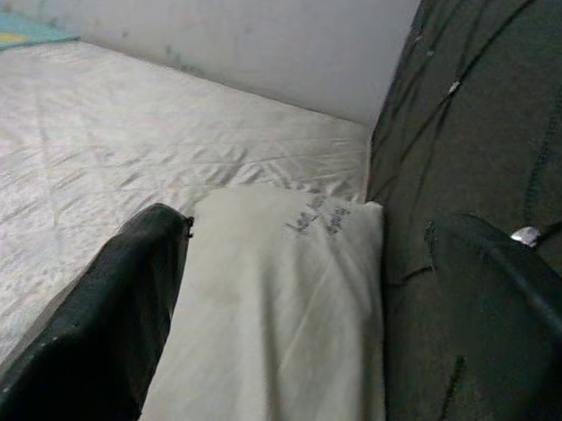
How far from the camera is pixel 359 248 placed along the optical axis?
47.5 cm

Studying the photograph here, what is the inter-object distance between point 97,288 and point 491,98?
34.6cm

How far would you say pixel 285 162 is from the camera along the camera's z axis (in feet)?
3.053

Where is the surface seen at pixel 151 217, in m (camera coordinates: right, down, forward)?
(-0.031, 0.002, 0.087)

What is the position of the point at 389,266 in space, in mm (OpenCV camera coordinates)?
(137, 71, 460)

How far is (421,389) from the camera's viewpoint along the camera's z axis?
26.4cm

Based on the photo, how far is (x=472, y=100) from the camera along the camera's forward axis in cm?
35.8

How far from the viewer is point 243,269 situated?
37.3 cm

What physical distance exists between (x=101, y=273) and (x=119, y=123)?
96.5 centimetres

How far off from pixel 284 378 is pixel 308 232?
20.0cm

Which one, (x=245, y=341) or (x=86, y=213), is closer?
(x=245, y=341)

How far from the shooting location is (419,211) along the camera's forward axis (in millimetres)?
411

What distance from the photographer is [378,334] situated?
0.384m

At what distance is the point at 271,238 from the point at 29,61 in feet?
3.852

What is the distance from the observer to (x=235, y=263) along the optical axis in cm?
37.8

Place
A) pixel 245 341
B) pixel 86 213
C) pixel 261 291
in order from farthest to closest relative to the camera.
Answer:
pixel 86 213 > pixel 261 291 > pixel 245 341

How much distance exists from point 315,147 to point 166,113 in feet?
1.409

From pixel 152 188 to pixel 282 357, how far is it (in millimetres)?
537

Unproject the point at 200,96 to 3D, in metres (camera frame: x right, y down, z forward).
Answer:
(-0.263, -0.372, 1.185)

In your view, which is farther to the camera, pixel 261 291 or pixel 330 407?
pixel 261 291

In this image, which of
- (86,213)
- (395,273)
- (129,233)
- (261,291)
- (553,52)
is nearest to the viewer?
(129,233)

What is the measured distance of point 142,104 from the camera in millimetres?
1046

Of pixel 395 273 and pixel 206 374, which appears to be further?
pixel 395 273
